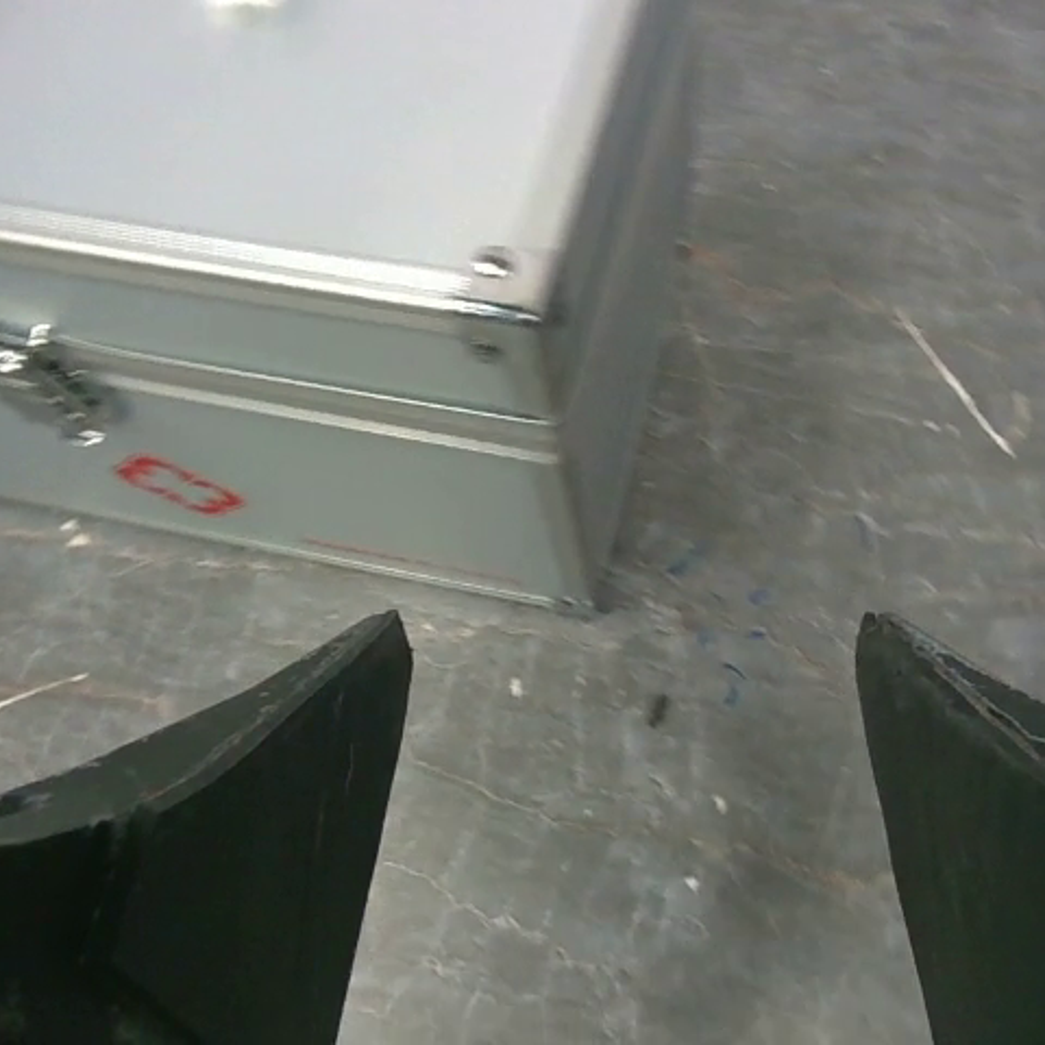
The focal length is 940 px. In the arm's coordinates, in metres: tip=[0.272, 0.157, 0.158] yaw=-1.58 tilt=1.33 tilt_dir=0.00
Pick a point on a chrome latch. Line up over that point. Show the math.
Chrome latch: at (18, 364)
Spot straight below the gripper: (645, 792)
Error right in the picture ≈ -0.136 m
Error up in the picture ≈ 0.070 m
Picture right, in the arm's axes = (cos(yaw), sin(yaw)) = (cos(-1.58), sin(-1.58)) = (-0.009, -1.000)
Picture up, in the arm's axes = (-sin(yaw), cos(yaw)) = (1.000, -0.009)
Move = error right × picture right + error up × picture up = -0.136 × (-0.009, -1.000) + 0.070 × (1.000, -0.009) = (0.071, 0.135) m
Goal = tip + move = (0.272, 0.157) + (0.071, 0.135) = (0.343, 0.292) m
Distance to move = √(0.071² + 0.135²) = 0.153 m
Lined up to begin with (within 0.02 m)? 0.153 ≥ 0.02, so no
